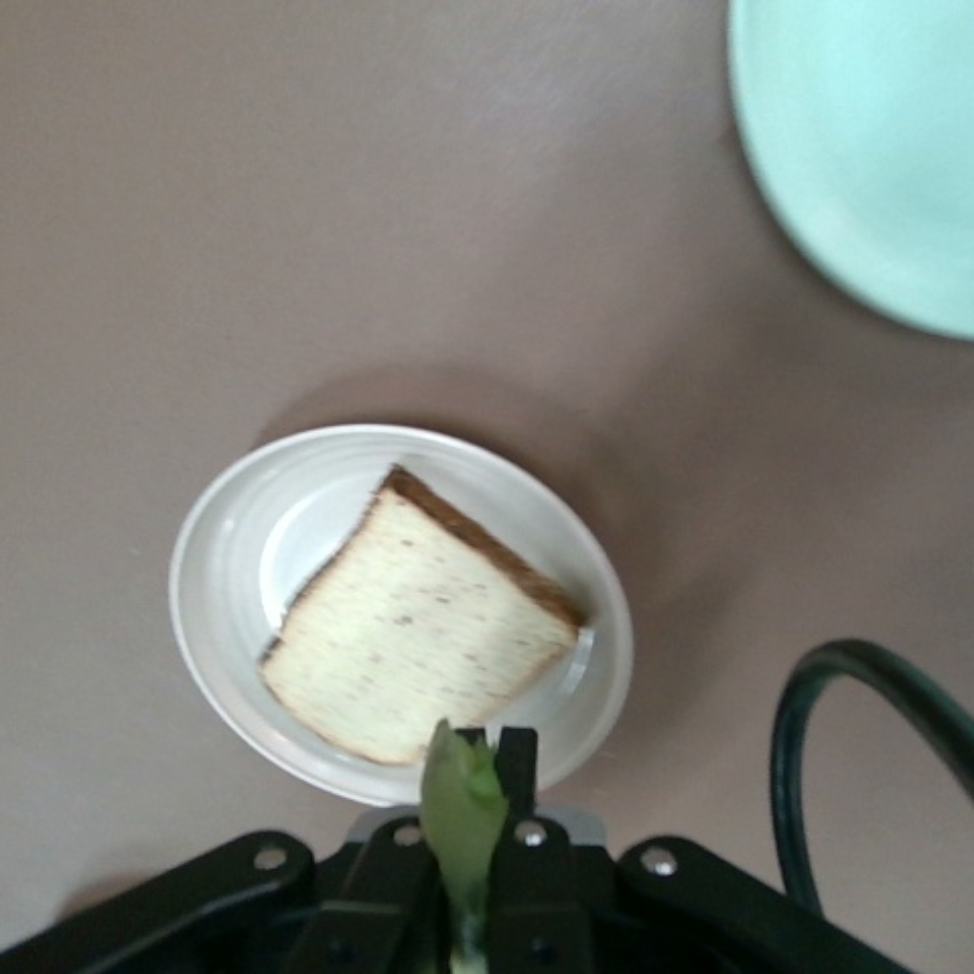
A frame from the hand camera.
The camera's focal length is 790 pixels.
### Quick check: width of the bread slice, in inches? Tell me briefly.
4.0 inches wide.

